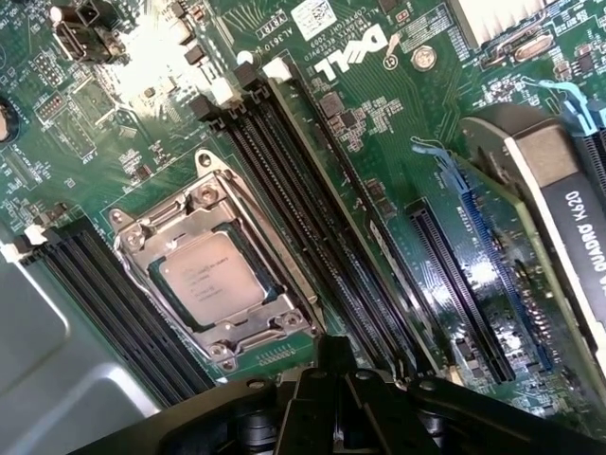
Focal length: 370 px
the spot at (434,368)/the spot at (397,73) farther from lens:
spot at (434,368)
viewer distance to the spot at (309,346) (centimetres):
18.6
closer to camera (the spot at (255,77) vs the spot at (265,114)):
spot at (255,77)
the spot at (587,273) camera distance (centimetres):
7.8
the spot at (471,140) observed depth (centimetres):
11.0
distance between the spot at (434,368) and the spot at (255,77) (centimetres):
13.9
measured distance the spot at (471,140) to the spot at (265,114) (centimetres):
7.6
